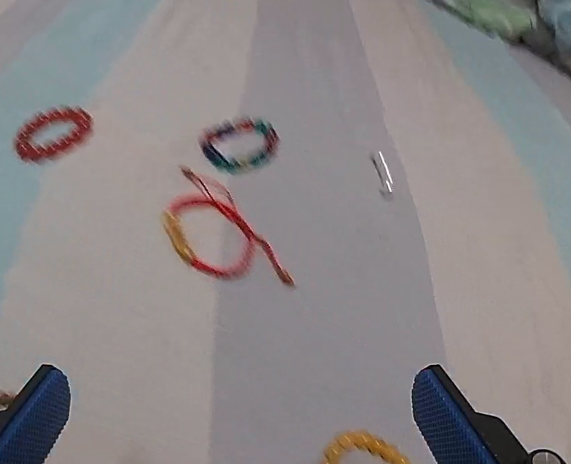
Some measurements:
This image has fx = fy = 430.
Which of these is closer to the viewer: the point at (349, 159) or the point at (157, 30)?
The point at (349, 159).

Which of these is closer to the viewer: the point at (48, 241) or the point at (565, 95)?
The point at (48, 241).

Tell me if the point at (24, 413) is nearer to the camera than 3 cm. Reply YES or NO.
NO.

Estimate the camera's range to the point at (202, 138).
35.6 cm.

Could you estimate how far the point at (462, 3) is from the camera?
67.5 cm.

